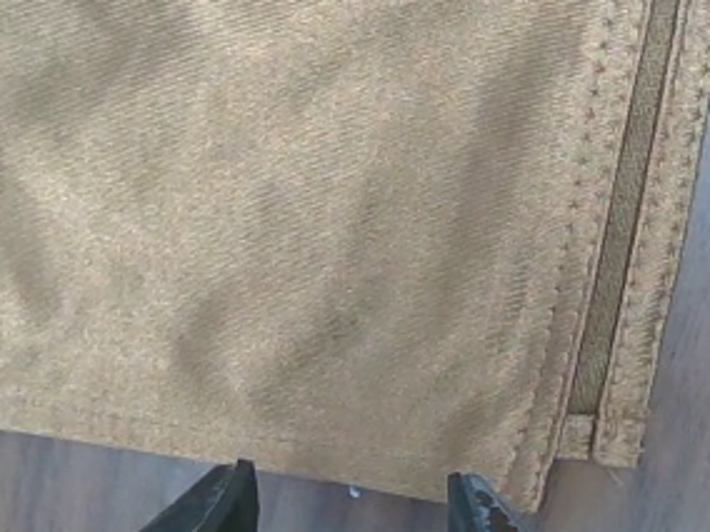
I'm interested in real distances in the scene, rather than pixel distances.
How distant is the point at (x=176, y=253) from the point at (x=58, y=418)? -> 0.040 m
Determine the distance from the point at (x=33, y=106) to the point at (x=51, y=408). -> 0.056 m
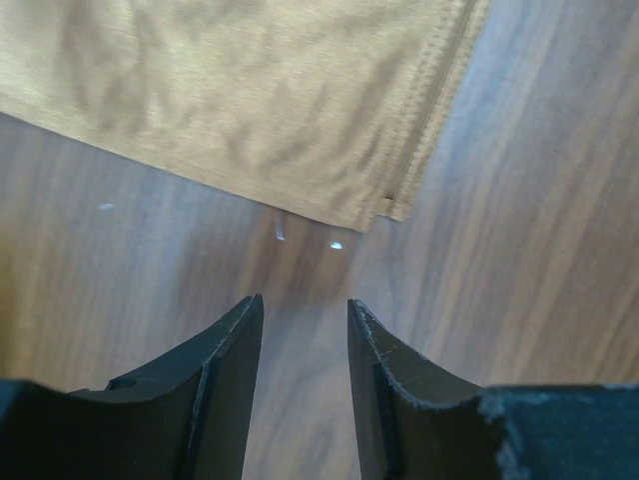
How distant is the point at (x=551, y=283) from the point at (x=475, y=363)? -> 0.055 m
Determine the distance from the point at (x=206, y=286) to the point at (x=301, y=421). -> 0.086 m
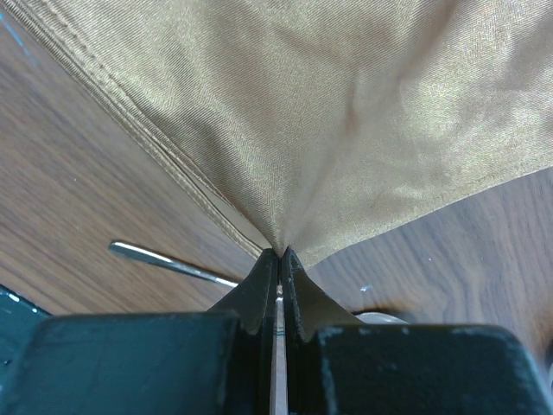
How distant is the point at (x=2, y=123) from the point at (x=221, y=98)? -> 0.099 m
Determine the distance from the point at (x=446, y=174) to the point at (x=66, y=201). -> 0.185 m
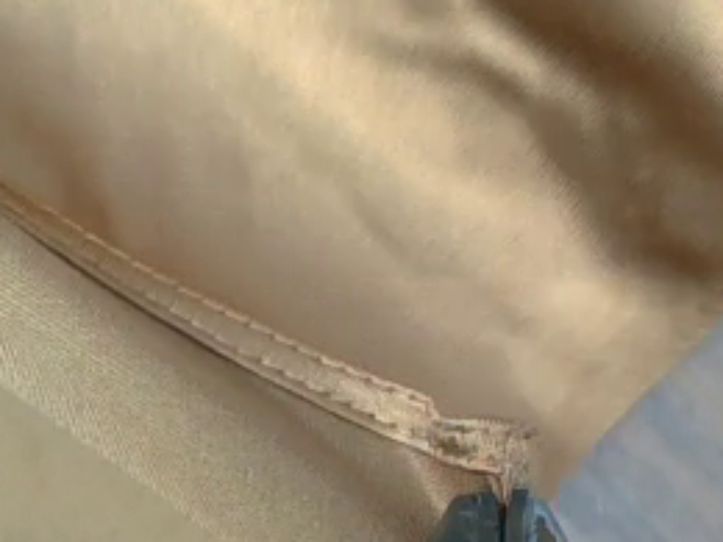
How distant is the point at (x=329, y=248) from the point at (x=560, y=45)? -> 0.055 m
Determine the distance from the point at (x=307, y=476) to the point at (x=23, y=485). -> 0.061 m
